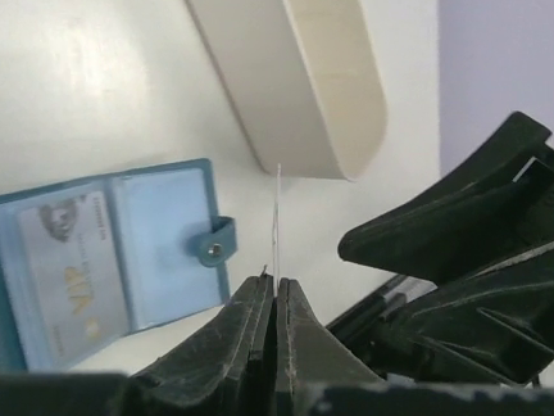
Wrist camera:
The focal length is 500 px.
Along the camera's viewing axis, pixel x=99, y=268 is 29 cm out.
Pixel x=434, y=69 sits 76 cm from the camera.
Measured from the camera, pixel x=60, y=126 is 28 cm away.
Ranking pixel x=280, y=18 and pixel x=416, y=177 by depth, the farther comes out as pixel x=416, y=177.
